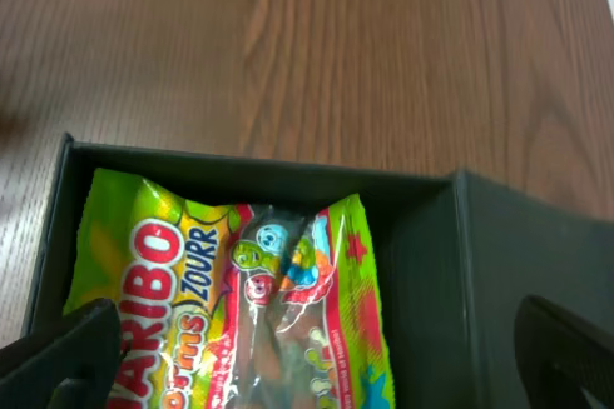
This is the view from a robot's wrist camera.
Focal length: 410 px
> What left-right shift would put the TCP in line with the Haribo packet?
It's 3.9 centimeters to the left.
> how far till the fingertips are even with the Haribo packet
Looks like 10.1 centimeters.
